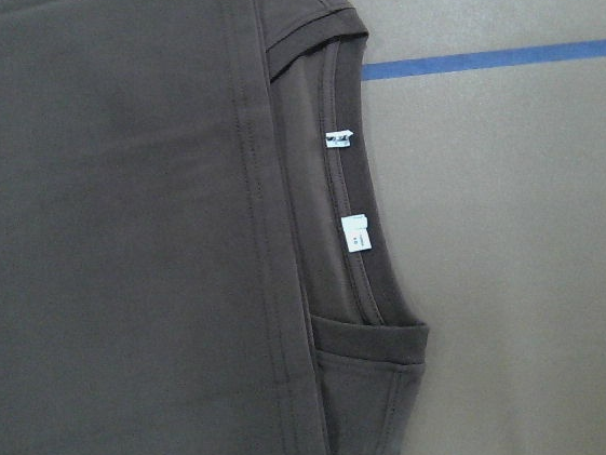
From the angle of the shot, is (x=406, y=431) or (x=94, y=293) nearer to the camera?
(x=406, y=431)

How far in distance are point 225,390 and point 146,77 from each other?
187mm

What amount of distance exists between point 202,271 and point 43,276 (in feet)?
0.30

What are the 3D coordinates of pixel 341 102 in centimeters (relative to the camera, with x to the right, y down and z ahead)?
(2.2, -7.0, 28.1)

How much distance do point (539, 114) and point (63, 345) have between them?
0.941ft

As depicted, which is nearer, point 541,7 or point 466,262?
point 466,262

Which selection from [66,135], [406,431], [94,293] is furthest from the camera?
[66,135]

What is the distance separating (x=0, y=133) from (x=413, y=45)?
0.827 feet

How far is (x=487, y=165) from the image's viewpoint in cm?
26.9

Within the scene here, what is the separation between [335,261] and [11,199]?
0.19 m

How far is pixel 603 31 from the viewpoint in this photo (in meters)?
0.28

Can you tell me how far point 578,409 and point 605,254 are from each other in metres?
0.08

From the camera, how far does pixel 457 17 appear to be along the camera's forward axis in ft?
0.94

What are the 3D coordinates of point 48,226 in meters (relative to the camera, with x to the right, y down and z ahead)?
(-0.147, -0.001, 0.284)

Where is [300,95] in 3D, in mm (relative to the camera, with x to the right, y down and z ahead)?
(-1, -75, 284)

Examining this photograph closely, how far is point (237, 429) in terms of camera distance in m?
0.25

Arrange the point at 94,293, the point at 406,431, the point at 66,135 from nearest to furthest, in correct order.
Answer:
the point at 406,431 < the point at 94,293 < the point at 66,135

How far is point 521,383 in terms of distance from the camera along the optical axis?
0.25 m

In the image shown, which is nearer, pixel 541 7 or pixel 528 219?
pixel 528 219

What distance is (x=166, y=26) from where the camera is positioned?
0.993 feet

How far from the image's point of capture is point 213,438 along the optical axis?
25.1 cm

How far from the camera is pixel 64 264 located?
0.914ft

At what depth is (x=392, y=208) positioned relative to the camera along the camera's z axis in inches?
10.62
